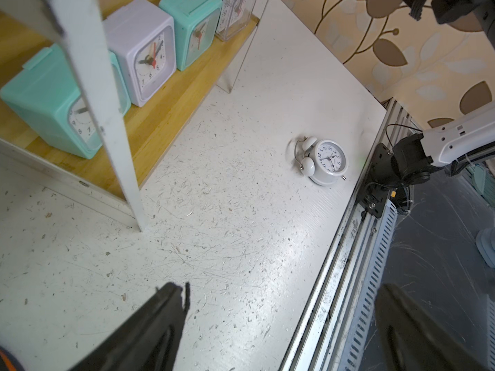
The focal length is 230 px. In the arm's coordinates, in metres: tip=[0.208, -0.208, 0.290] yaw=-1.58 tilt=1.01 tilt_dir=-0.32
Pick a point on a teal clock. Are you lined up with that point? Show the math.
Teal clock: at (42, 93)
Where the gripper would land if lowered straight down: (194, 290)
Error right in the image ≈ -0.130 m
Error up in the image ≈ 0.099 m
Image right, in the arm's axes = (cos(yaw), sin(yaw)) = (cos(-1.58), sin(-1.58)) = (-0.009, -1.000)
Image up, in the arm's axes = (-sin(yaw), cos(yaw)) = (1.000, -0.009)
Move = error right · image right + error up · image up = -0.130 · (-0.009, -1.000) + 0.099 · (1.000, -0.009) = (0.100, 0.129) m
Target = tip + move = (0.208, -0.208) + (0.100, 0.129) = (0.308, -0.079) m
Length of the move = √(0.100² + 0.129²) = 0.163 m
Lined up (within 0.02 m)? 0.163 ≥ 0.02, so no
